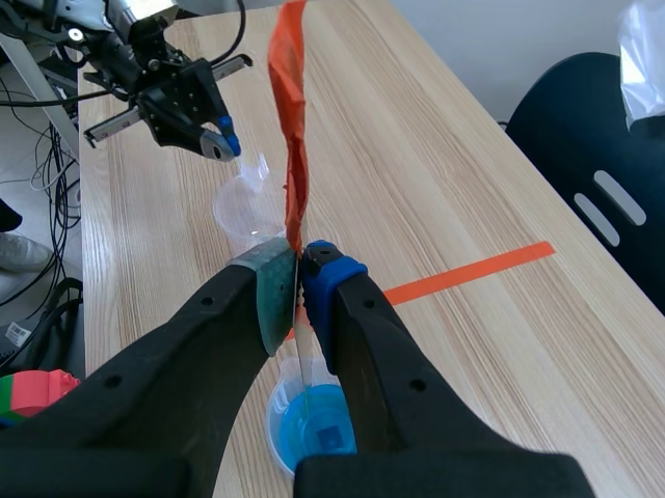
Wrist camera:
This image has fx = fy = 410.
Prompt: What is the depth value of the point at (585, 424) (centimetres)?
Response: approx. 38.8 centimeters

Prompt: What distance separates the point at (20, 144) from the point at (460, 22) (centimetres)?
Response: approx. 161.7 centimeters

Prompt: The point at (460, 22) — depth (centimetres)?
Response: approx. 98.5 centimeters

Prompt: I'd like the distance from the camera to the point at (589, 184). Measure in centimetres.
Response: approx. 61.8 centimeters

